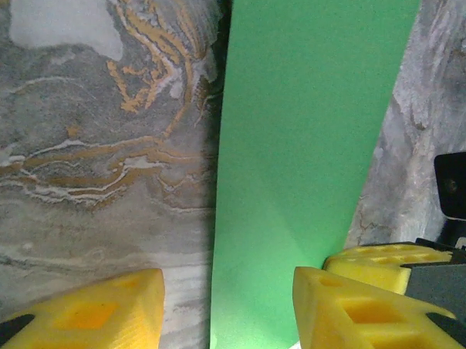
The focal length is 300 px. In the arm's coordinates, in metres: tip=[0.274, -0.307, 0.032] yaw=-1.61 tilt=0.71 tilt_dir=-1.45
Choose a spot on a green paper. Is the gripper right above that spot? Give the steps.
Green paper: at (315, 54)
Spot straight below the gripper: (196, 259)
Error right in the image ≈ 0.050 m
Error up in the image ≈ 0.067 m
Image right, in the arm's axes = (cos(yaw), sin(yaw)) = (cos(-1.61), sin(-1.61)) = (-0.039, -0.999)
Image up, in the arm's axes = (-sin(yaw), cos(yaw)) = (0.999, -0.039)
Move = error right × image right + error up × image up = 0.050 × (-0.039, -0.999) + 0.067 × (0.999, -0.039) = (0.065, -0.053) m
Goal = tip + move = (0.274, -0.307) + (0.065, -0.053) = (0.339, -0.360) m
Distance to move = √(0.065² + (-0.053)²) = 0.084 m
Lined up (within 0.02 m)? 0.084 ≥ 0.02, so no
